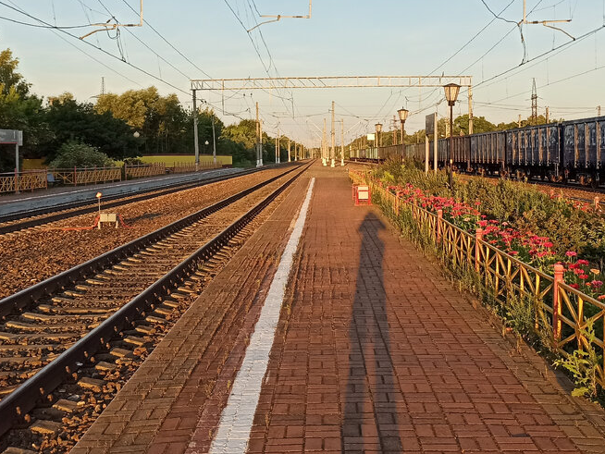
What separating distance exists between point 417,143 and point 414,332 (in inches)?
2018

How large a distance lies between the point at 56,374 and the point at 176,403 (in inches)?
50.2

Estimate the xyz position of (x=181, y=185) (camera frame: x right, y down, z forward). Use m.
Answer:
(-7.21, -2.57, 44.28)

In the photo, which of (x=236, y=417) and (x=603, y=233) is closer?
(x=236, y=417)

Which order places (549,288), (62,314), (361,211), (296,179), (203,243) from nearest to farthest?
(549,288) → (62,314) → (203,243) → (361,211) → (296,179)

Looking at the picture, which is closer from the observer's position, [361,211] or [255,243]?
[255,243]

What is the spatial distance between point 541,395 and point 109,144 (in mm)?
67878

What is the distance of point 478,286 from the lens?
29.1ft

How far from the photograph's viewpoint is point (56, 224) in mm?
20657

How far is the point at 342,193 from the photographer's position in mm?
33032

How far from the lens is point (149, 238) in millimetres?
15707

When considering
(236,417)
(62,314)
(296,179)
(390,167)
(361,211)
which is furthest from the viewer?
(296,179)

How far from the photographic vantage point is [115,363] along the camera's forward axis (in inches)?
271

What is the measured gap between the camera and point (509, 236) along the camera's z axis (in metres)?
9.16

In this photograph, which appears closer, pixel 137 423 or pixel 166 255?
pixel 137 423

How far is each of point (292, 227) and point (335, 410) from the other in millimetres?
13788

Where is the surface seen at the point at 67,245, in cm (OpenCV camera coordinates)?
(-488, 35, 1566)

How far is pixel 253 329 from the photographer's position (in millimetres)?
7654

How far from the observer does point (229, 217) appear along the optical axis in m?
21.9

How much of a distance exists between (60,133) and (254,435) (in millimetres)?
63452

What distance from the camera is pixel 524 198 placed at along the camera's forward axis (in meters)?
13.0

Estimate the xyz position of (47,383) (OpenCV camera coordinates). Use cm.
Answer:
(-197, 120, 597)

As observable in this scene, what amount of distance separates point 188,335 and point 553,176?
28214 millimetres
